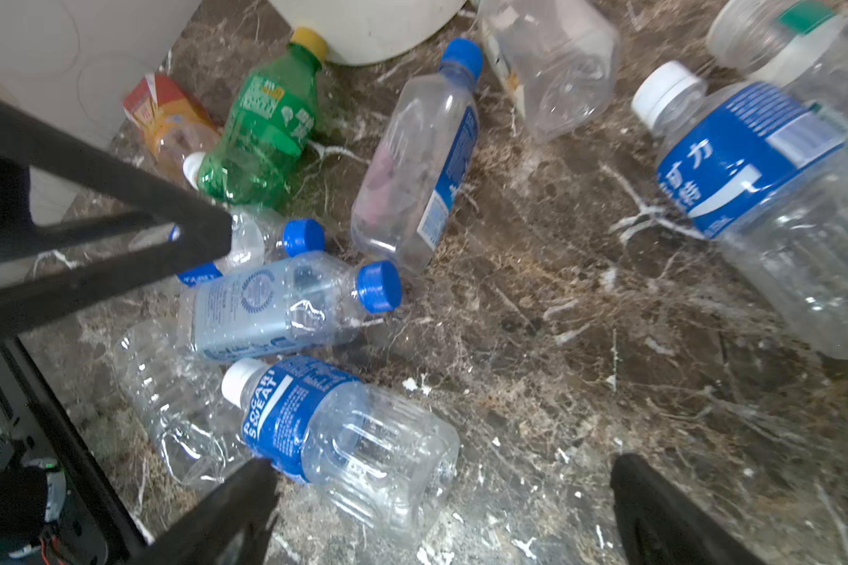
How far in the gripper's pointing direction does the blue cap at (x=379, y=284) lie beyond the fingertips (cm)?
13.4 cm ahead.
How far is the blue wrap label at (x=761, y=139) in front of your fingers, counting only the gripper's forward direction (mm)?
Still 103 mm.
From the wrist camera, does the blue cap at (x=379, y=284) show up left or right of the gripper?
Left, judging by the image.
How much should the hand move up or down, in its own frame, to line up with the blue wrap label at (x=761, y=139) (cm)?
Shift 6.8 cm up.
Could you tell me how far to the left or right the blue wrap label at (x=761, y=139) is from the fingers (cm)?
Approximately 14.5 cm right.
